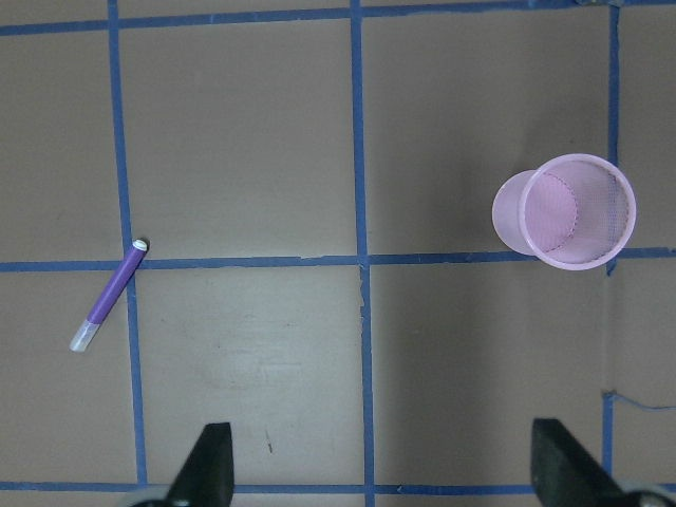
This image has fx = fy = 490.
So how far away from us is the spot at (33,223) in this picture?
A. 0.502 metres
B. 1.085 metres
A.
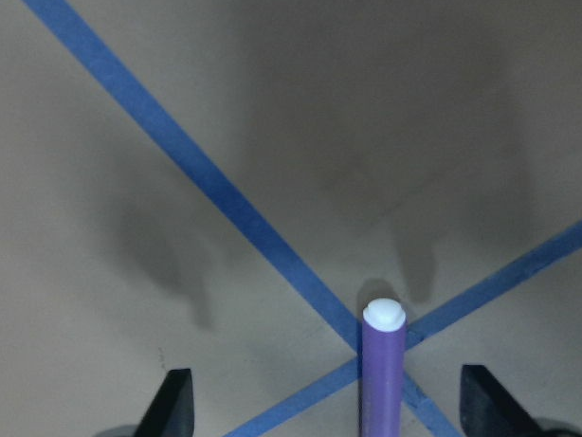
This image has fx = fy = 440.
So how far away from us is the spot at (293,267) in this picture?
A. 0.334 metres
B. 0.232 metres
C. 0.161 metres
C.
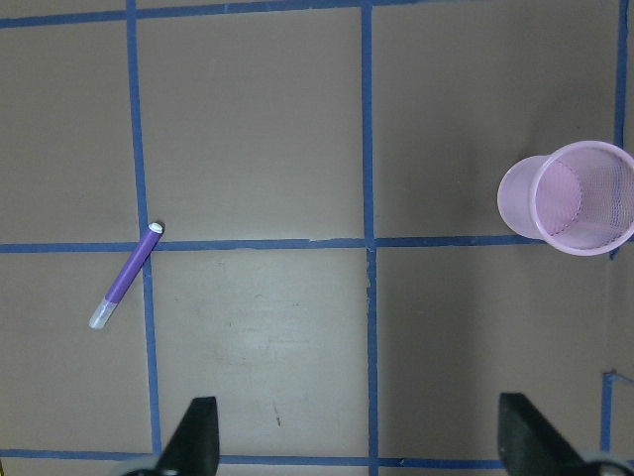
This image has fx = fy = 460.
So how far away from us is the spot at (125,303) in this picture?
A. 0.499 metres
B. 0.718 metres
A.
